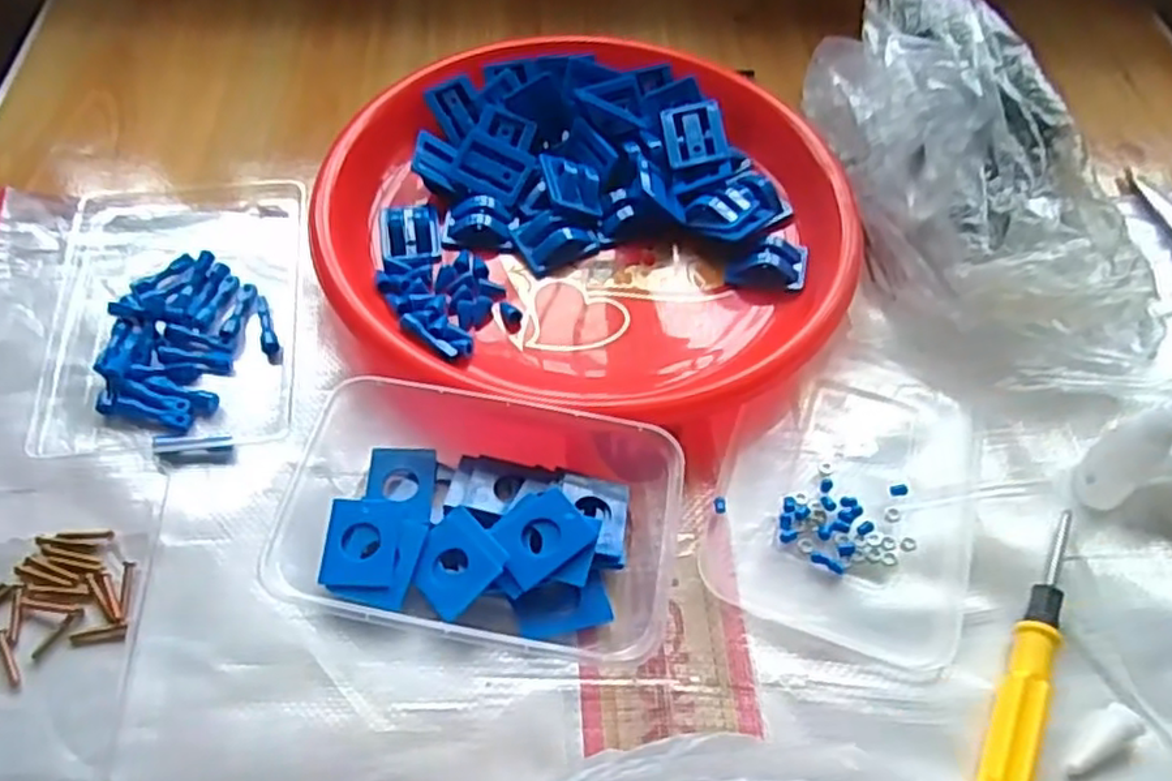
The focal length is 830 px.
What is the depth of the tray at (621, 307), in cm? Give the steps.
Edge pixels: (309, 231), (861, 231)
Actual size ≈ 32.3 cm
Size in pixels = 861 − 309 = 552 px
Distance = focal length × actual size ÷ size in pixels = 830 × 32.3 ÷ 552 = 48.6 cm
